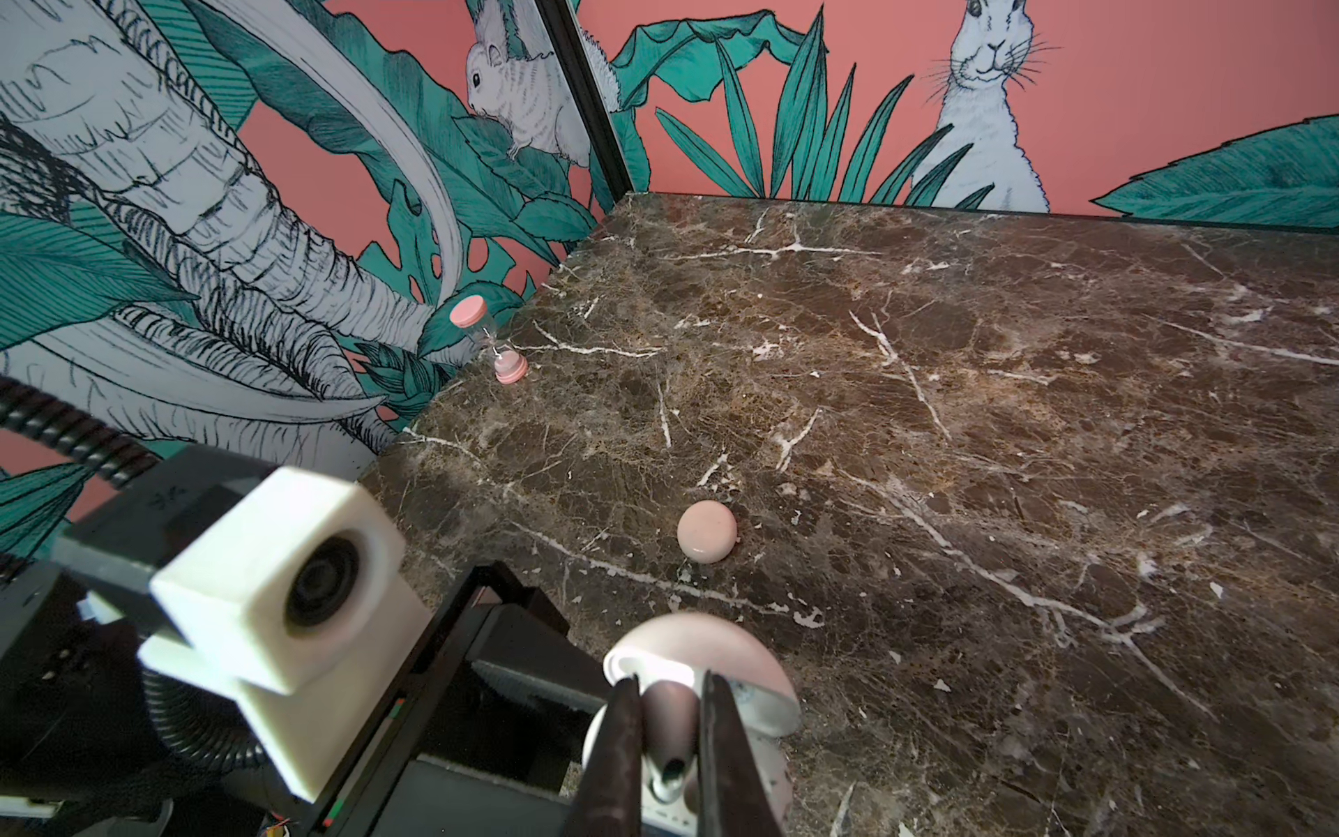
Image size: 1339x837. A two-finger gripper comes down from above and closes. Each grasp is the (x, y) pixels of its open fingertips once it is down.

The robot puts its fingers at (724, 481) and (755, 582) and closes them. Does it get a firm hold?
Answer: No

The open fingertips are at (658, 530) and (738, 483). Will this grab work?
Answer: No

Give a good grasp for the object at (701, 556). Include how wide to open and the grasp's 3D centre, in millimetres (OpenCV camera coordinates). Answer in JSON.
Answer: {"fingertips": [[672, 557], [746, 513]], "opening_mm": 70, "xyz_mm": [38, 80, 391]}

